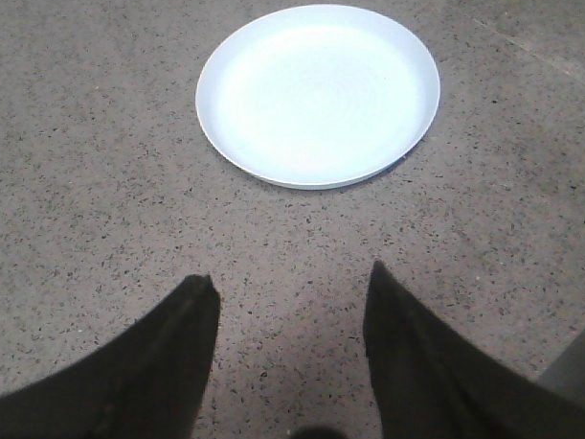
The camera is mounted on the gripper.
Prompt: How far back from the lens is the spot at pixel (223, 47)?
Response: Approx. 15.0 in

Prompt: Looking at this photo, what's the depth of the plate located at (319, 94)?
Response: Approx. 14.6 in

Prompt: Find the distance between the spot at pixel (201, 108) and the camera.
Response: Approx. 13.8 in

